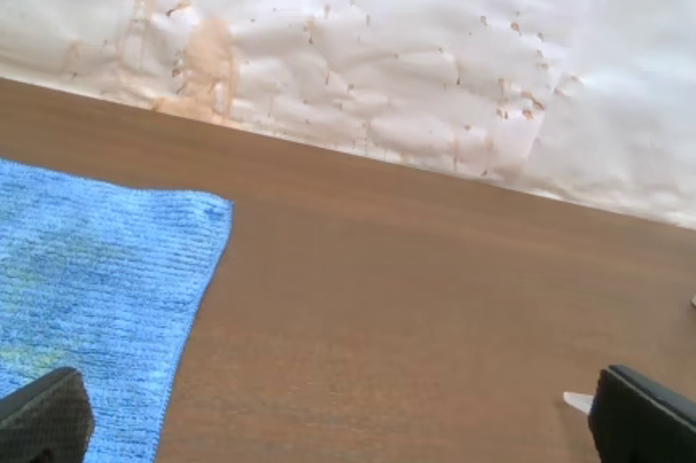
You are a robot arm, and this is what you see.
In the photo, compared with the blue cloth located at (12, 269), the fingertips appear lower.
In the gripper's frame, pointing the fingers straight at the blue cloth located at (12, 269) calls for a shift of 213mm to the left and 107mm down.
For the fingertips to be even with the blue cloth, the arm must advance 192mm.
